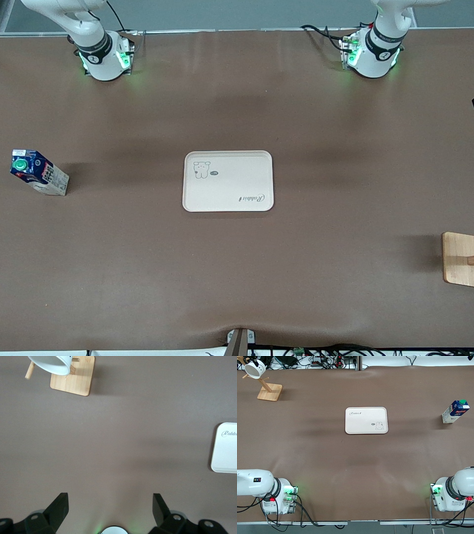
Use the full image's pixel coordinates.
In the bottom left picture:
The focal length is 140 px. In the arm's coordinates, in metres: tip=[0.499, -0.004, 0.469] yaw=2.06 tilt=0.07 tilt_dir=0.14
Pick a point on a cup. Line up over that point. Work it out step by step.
Cup: pixel (50, 363)
Where the gripper would land: (119, 444)
Gap right in the image ≈ -0.167 m
Gap up in the image ≈ 0.241 m
Image right, in the arm's axes = (cos(yaw), sin(yaw)) = (cos(2.06), sin(2.06)) = (-0.470, 0.883)
Image up, in the arm's axes = (-sin(yaw), cos(yaw)) = (-0.883, -0.470)
Move = gap right · image right + gap up · image up = -0.167 · (-0.470, 0.883) + 0.241 · (-0.883, -0.470) = (-0.134, -0.261) m
Goal = tip + move = (0.499, -0.004) + (-0.134, -0.261) = (0.365, -0.265) m
Length of the move = √((-0.134)² + (-0.261)²) = 0.293 m
Already lined up (within 0.02 m)? 0.293 ≥ 0.02, so no
